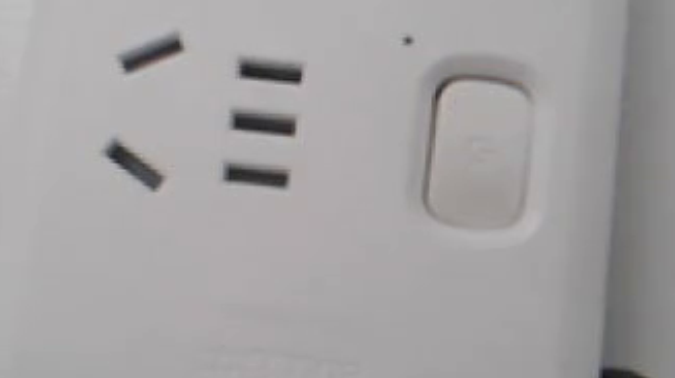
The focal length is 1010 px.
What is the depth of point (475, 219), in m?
0.108
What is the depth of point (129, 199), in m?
0.108
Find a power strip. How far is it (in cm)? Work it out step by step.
Pixel: (296, 345)
Edge pixels: (20, 142), (612, 189)
Apparent size = sqrt((612 - 20)^2 + (189 - 142)^2) = 594 px
True size: about 6.5 cm
Distance = focal length * true size / apparent size = 1010 * 6.5 / 594 = 11.1 cm
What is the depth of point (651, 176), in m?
0.146
